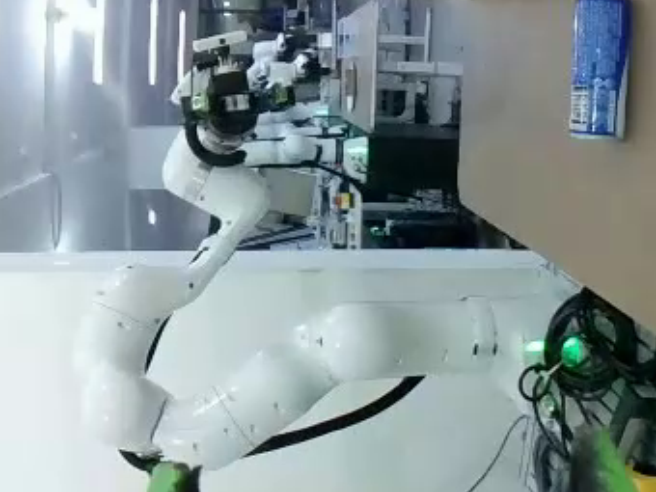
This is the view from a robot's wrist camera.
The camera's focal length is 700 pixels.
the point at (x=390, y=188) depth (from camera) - 2.9 meters
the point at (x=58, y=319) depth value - 1.8 meters
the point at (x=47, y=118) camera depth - 3.7 meters
